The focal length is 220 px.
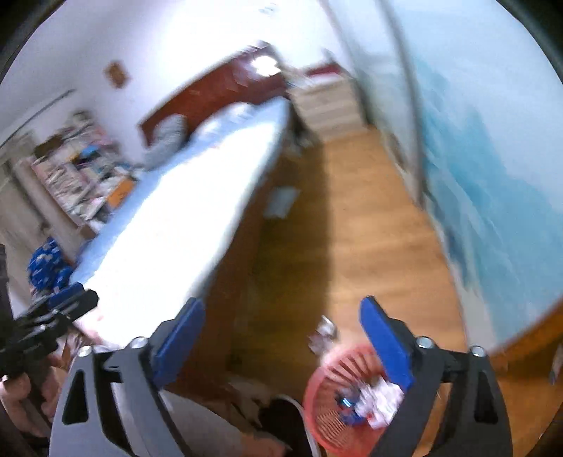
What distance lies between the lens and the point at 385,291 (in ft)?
2.32

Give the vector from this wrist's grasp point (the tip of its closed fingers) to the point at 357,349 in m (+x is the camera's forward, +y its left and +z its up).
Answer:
(0.276, -0.161, -0.196)

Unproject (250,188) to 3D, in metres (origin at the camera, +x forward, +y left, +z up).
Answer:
(0.636, 0.097, 0.157)

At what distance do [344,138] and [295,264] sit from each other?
4.111 feet

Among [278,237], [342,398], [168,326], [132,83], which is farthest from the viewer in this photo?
[132,83]

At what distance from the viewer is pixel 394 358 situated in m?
0.07

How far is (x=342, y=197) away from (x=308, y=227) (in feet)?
0.88

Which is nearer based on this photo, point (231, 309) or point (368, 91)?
point (231, 309)

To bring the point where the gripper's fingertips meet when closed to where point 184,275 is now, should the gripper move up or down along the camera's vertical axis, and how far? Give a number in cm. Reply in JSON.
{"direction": "down", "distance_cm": 3.4}

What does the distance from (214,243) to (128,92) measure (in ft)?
9.14

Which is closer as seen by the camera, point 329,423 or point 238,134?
point 329,423

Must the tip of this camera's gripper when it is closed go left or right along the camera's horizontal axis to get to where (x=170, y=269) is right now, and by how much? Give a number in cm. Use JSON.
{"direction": "left", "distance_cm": 24.2}

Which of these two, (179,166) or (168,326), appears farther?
(179,166)

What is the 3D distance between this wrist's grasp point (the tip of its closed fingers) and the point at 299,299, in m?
0.74

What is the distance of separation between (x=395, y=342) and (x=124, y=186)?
291.4 cm

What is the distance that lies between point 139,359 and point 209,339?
427 millimetres

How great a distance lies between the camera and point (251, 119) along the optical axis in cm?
135.2

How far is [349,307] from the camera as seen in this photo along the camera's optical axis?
73.1 cm

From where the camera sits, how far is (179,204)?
0.76m

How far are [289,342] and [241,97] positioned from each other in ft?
6.43

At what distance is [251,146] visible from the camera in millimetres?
848

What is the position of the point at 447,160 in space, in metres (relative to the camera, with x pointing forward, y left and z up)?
(0.481, -0.502, 0.245)

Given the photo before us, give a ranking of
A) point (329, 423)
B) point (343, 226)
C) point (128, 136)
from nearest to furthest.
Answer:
point (329, 423) < point (343, 226) < point (128, 136)

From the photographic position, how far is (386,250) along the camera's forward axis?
819 millimetres

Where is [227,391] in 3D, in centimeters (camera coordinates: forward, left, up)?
(41.9, 13.3, -36.2)

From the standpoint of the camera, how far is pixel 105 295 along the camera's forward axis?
53.9cm

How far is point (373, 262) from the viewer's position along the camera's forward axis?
81.1cm
